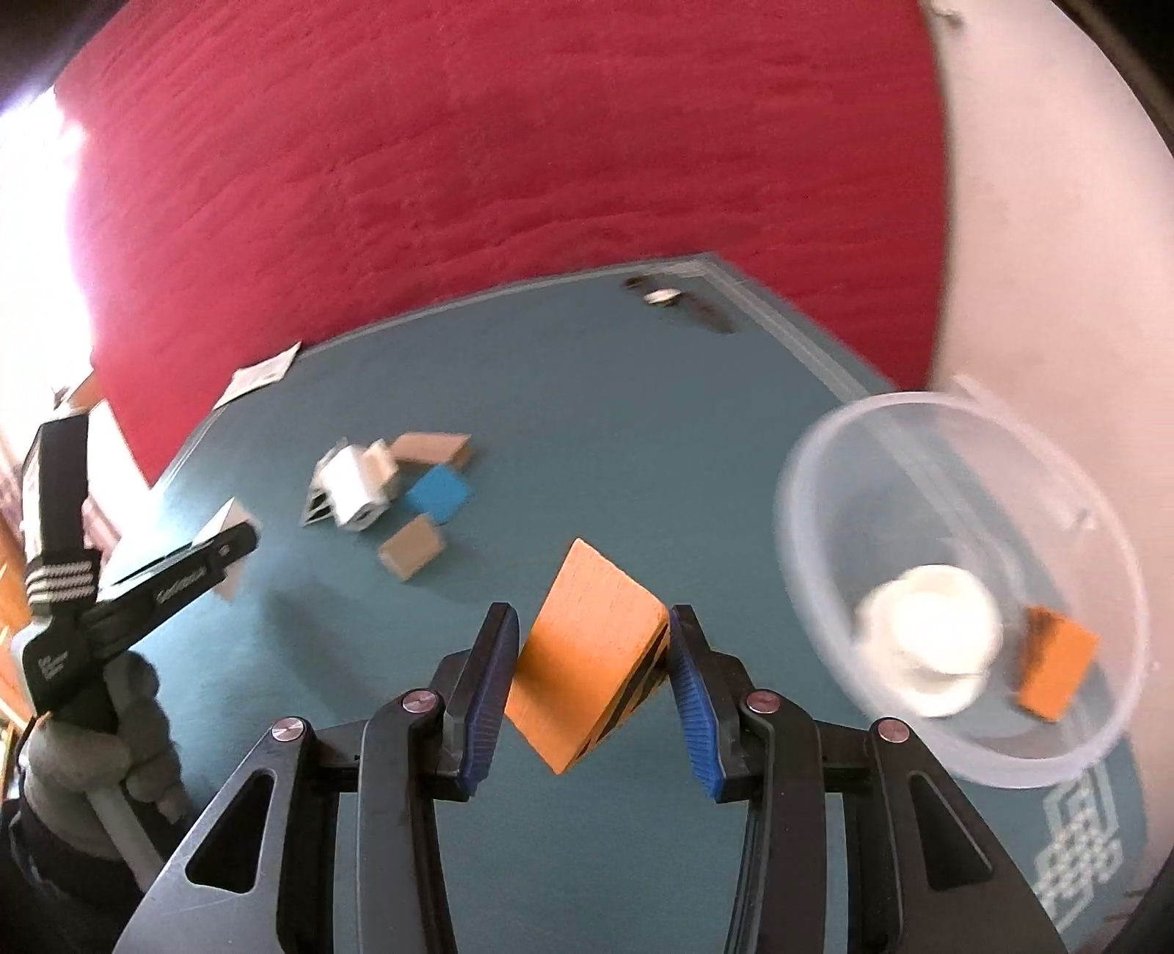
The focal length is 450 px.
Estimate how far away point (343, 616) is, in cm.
21.2
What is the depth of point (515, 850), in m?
0.123
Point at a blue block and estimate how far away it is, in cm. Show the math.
Pixel: (438, 494)
Edges: (419, 478), (456, 512)
Size in pixels = √((456 − 419)² + (512 − 478)²) = 50 px
Physical size ≈ 3.0 cm
Distance from the camera = focal length × physical size / size in pixels = 450 × 3.0 / 50 = 27.0 cm
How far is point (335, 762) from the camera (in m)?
0.062
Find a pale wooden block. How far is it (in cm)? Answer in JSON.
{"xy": [417, 544], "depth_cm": 22.5}
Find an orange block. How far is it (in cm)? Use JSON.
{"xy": [588, 664], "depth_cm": 10.1}
